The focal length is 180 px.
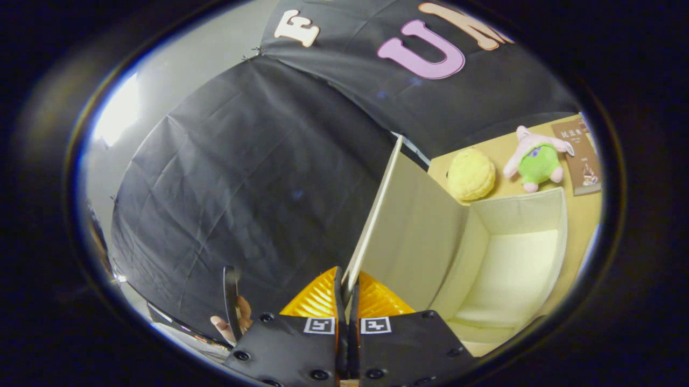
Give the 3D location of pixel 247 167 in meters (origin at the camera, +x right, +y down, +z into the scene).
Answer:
(-0.373, -0.138, 0.569)

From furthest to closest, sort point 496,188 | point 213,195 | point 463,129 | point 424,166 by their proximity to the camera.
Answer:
1. point 424,166
2. point 463,129
3. point 213,195
4. point 496,188

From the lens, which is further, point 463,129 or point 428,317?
point 463,129

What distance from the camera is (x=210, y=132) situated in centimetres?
51.6

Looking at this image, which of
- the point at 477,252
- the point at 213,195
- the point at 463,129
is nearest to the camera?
the point at 477,252

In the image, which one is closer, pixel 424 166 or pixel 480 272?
pixel 480 272

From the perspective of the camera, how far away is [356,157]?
74.7 centimetres

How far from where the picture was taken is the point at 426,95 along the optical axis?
0.576 m

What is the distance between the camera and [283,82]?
657 mm

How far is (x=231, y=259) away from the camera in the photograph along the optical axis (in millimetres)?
497

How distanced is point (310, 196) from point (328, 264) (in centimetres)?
30.1

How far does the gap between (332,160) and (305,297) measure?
65.5cm

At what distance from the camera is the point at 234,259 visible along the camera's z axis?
0.502 metres

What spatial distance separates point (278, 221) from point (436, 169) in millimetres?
723

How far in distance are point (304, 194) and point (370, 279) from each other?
55.6cm

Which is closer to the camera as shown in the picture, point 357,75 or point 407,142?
point 357,75

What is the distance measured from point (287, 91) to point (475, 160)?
85.1 centimetres

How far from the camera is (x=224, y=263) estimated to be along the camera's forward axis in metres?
0.484

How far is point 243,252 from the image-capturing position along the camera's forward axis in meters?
0.519

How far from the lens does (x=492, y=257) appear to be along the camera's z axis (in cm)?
27.5

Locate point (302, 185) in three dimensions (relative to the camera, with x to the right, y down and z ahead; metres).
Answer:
(-0.171, -0.065, 0.640)

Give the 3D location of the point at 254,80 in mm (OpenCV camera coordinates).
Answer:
(-491, -715, 605)

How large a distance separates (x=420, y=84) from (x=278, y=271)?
102.1cm
